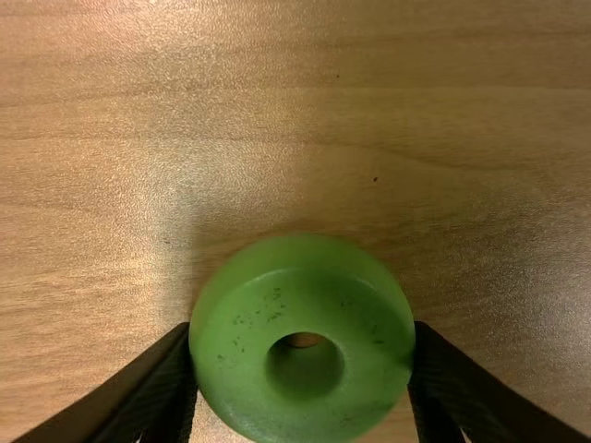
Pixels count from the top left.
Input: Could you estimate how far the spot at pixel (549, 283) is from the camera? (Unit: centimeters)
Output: Maybe 9.6 centimeters.
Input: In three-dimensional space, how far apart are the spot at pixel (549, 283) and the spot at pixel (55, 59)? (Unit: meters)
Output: approx 0.133 meters
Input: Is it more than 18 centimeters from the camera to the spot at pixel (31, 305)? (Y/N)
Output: N
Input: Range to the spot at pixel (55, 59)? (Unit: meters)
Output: Maybe 0.078 meters.
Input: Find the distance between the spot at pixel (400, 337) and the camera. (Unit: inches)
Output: The depth is 3.1 inches.
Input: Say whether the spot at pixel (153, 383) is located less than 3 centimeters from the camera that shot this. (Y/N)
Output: N
